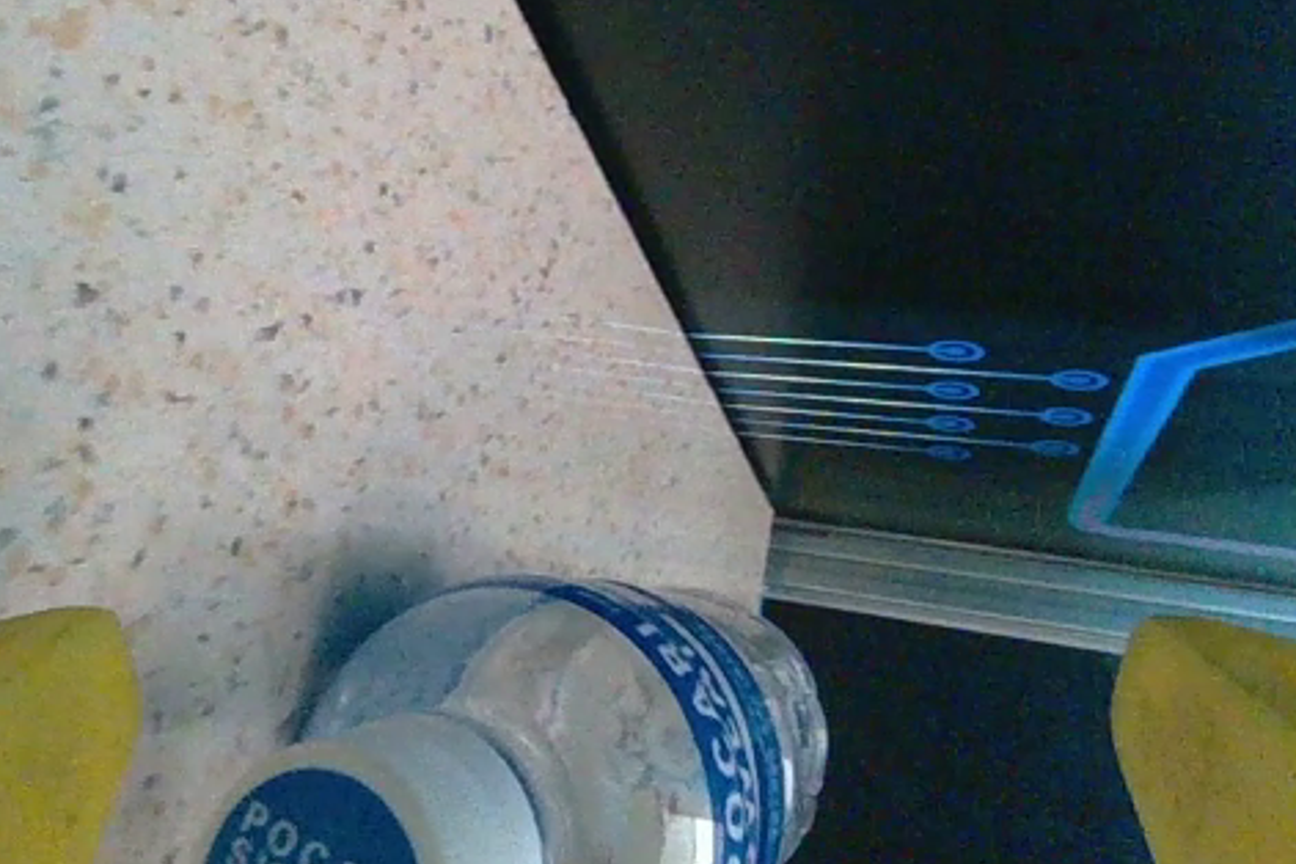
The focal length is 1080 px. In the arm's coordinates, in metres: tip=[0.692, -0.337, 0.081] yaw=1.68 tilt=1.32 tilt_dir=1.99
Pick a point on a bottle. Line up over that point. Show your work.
Bottle: at (540, 758)
Spot straight below the gripper: (66, 579)
Offset right in the image ≈ 0.021 m
Offset up in the image ≈ -0.026 m
Image right, in the arm's axes = (cos(yaw), sin(yaw)) = (cos(1.68), sin(1.68)) = (-0.109, 0.994)
Image up, in the arm's axes = (-sin(yaw), cos(yaw)) = (-0.994, -0.109)
Move = offset right × image right + offset up × image up = 0.021 × (-0.109, 0.994) + (-0.026) × (-0.994, -0.109) = (0.024, 0.024) m
New position = tip + move = (0.692, -0.337) + (0.024, 0.024) = (0.716, -0.313) m
Length of the move = √(0.024² + 0.024²) = 0.034 m
Lined up to begin with (within 0.02 m)? 0.034 ≥ 0.02, so no
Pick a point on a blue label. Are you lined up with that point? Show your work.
Blue label: at (309, 854)
Spot straight below the gripper: (66, 579)
Offset right in the image ≈ -0.004 m
Offset up in the image ≈ -0.023 m
Image right, in the arm's axes = (cos(yaw), sin(yaw)) = (cos(1.68), sin(1.68)) = (-0.109, 0.994)
Image up, in the arm's axes = (-sin(yaw), cos(yaw)) = (-0.994, -0.109)
Move = offset right × image right + offset up × image up = -0.004 × (-0.109, 0.994) + (-0.023) × (-0.994, -0.109) = (0.023, -0.001) m
New position = tip + move = (0.692, -0.337) + (0.023, -0.001) = (0.715, -0.338) m
Length of the move = √(0.023² + (-0.001)²) = 0.023 m
Lined up (within 0.02 m)? 0.023 ≥ 0.02, so no
